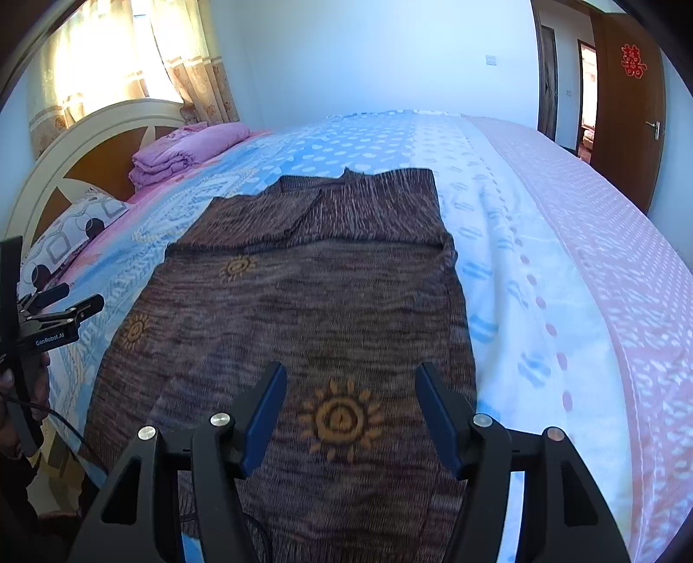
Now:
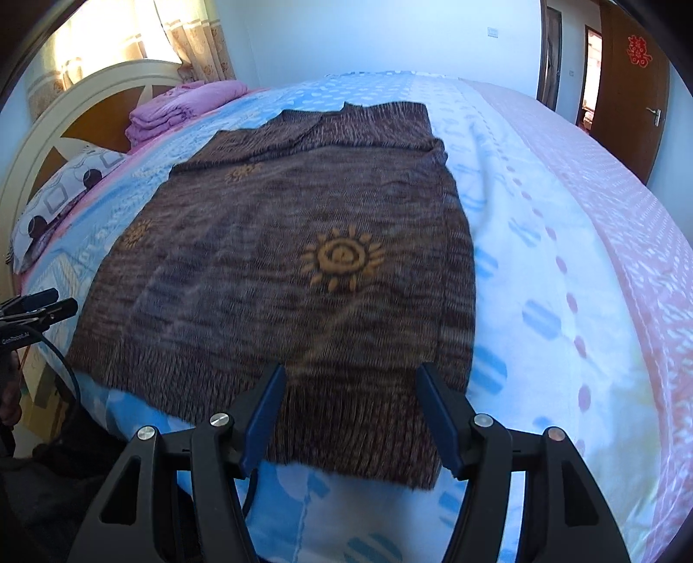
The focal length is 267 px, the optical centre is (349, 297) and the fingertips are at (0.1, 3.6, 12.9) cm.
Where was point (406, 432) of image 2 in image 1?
out of view
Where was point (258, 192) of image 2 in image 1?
[252, 313]
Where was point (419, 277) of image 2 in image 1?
[416, 446]
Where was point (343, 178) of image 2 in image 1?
[342, 299]
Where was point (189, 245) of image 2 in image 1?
[186, 379]
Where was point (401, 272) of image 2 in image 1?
[398, 446]
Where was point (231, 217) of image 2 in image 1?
[226, 349]
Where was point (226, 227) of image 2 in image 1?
[222, 360]
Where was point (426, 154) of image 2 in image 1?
[434, 258]
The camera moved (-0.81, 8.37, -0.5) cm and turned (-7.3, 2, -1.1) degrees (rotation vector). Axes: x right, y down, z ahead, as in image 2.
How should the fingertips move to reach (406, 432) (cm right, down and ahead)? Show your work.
In image 1: out of view, so can't triangulate
Depth by eye ≈ 10.7 cm
Right of the camera ≈ 2.6 cm
Down from the camera ≈ 6.0 cm
From the fingertips = (right, down, depth) − fingertips = (2.6, 6.0, 10.7) − (0.1, 3.6, 12.9) = (2.5, 2.4, -2.2) cm
If I closed now, would that point be between the fingertips? maybe
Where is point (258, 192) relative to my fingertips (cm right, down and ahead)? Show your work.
In image 1: (252, 313)
Lens distortion: too large to triangulate
Depth by eye ≈ 23.0 cm
Right of the camera ≈ -8.7 cm
Down from the camera ≈ -10.1 cm
From the fingertips = (right, down, depth) − fingertips = (-8.7, -10.1, 23.0) − (0.1, 3.6, 12.9) = (-8.8, -13.7, 10.1) cm
If I closed now, would that point be between the fingertips? no
